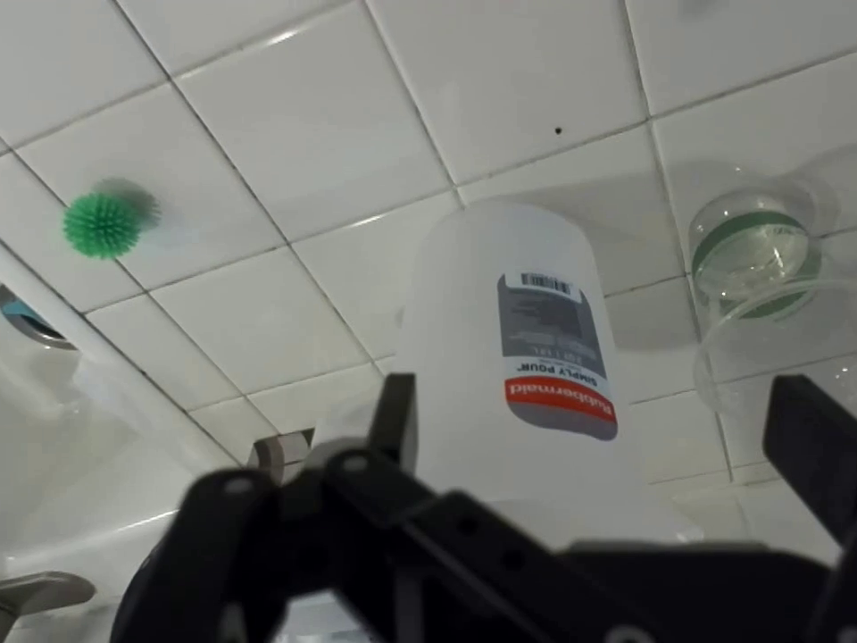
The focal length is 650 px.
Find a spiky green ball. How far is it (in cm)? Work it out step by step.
Location: (103, 217)
Endpoints: (98, 257), (105, 194)
Apparent size = √((105 − 98)² + (257 − 194)²) = 63 px
True size ≈ 3.5 cm
Depth = focal length × true size / apparent size = 650 × 3.5 / 63 = 36.1 cm
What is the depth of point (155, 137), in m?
0.354
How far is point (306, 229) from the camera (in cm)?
39.2
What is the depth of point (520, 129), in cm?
34.6
